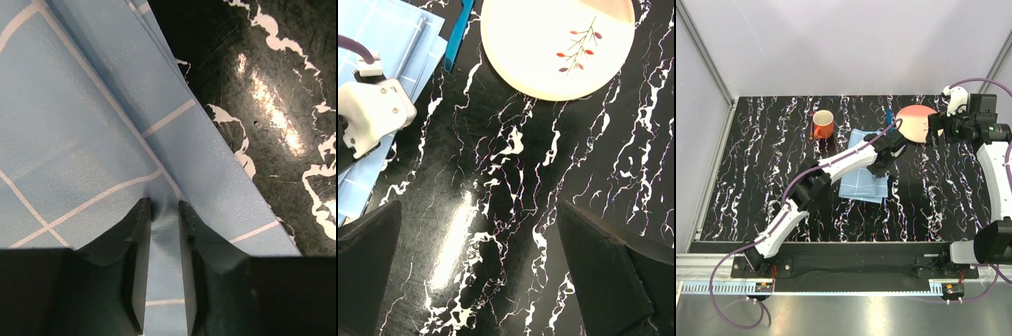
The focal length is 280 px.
**Say how far the tool tip is from the blue utensil @ (x=458, y=35).**
Looks like 31.6 centimetres.

